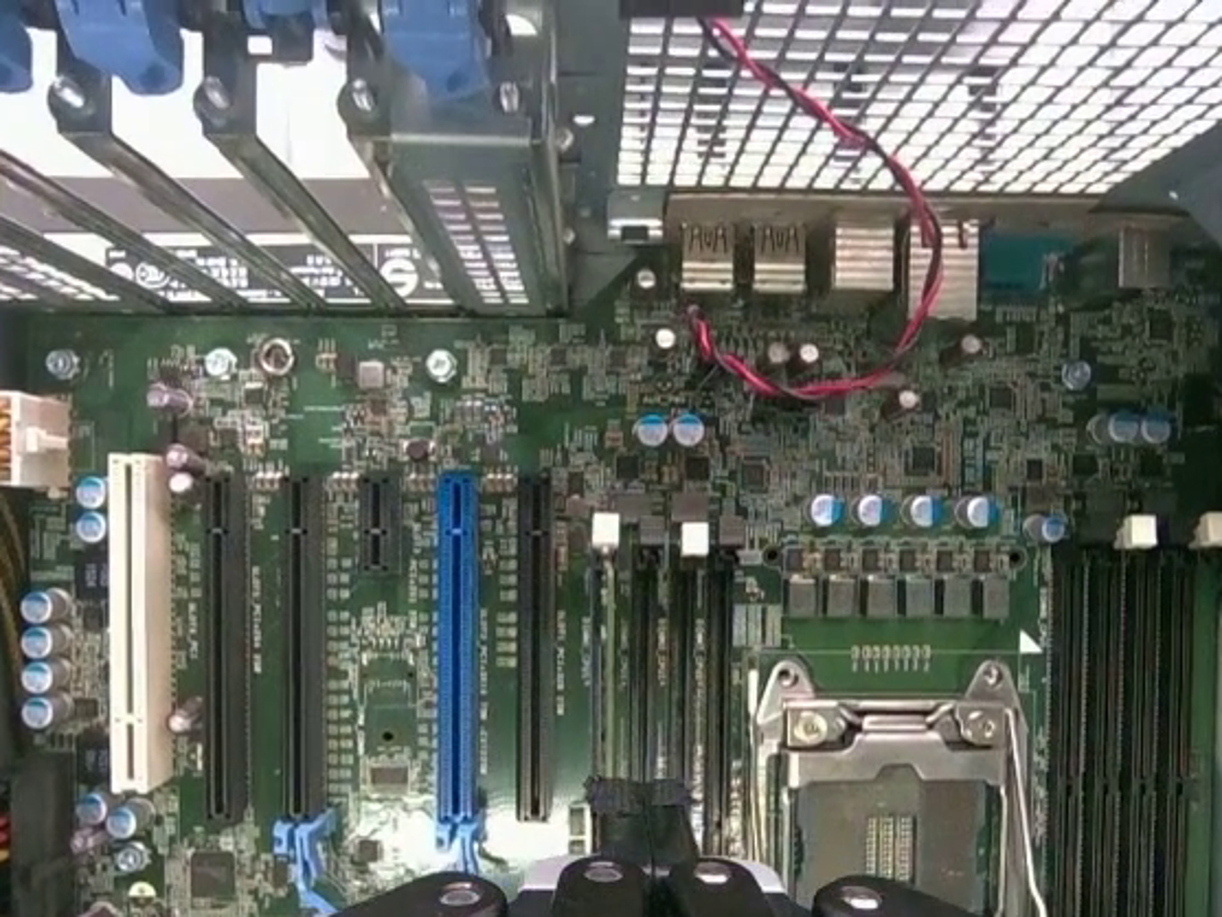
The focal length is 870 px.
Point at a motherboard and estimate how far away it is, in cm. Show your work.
Pixel: (413, 580)
Edge pixels: (59, 660), (1211, 593)
Size in pixels = sqrt((1211 - 59)^2 + (660 - 593)^2) = 1154 px
Physical size ≈ 31.5 cm
Depth = focal length * physical size / size in pixels = 870 * 31.5 / 1154 = 23.7 cm
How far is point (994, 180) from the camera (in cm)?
18.9
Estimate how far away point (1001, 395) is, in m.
0.234
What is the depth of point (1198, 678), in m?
0.238
